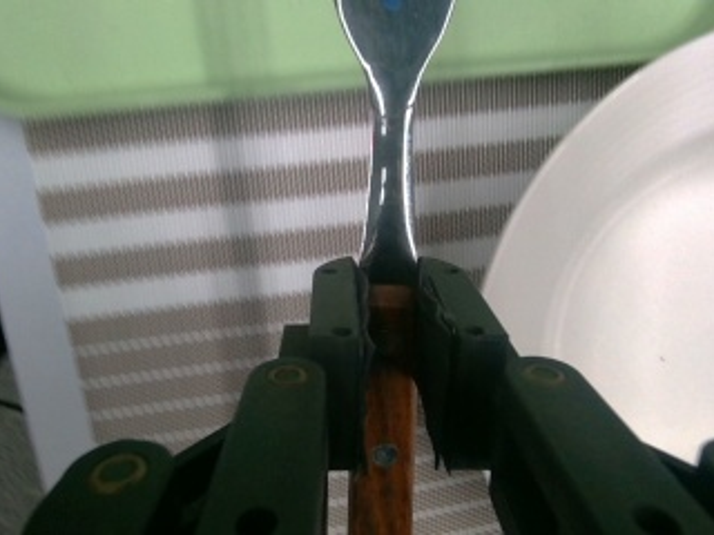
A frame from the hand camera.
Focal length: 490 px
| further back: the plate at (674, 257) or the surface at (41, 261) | plate at (674, 257) |
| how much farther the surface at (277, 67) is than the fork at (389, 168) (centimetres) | 7 |
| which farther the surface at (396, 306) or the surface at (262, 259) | surface at (262, 259) |
